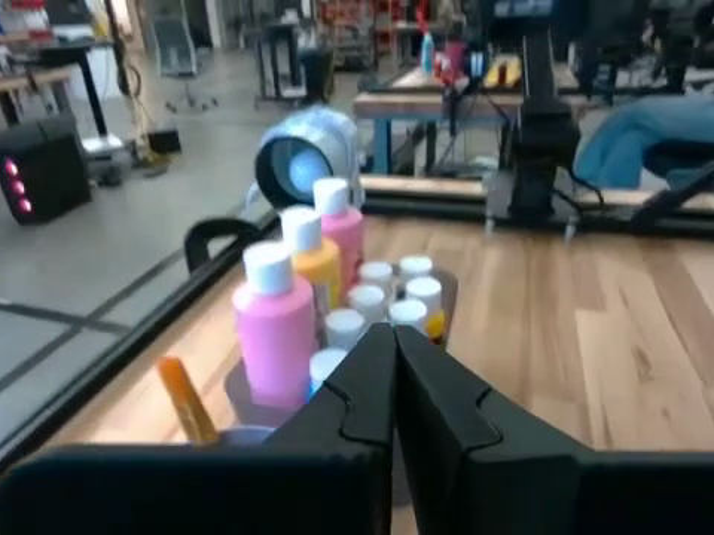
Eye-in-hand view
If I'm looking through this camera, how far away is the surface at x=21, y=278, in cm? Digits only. 251.5
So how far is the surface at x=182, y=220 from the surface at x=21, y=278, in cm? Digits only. 96.2
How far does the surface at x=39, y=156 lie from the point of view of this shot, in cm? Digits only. 310.3
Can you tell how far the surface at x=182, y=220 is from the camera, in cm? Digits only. 312.5
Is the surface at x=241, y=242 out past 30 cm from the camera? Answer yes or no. Yes
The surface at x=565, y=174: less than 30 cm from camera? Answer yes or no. No
